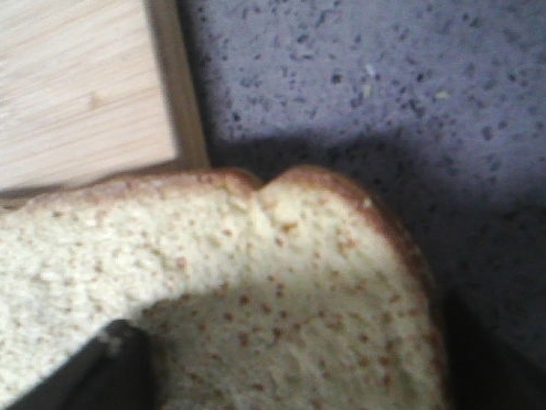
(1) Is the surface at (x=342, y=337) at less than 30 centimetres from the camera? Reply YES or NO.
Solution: YES
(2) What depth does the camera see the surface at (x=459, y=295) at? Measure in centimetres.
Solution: 13.2 centimetres
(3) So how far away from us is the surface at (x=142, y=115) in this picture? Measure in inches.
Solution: 5.8 inches
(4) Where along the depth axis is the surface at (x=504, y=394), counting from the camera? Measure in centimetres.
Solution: 8.7 centimetres
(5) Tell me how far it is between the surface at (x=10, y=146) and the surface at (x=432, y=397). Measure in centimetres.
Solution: 14.0 centimetres
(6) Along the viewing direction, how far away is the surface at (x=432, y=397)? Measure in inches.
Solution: 4.1 inches
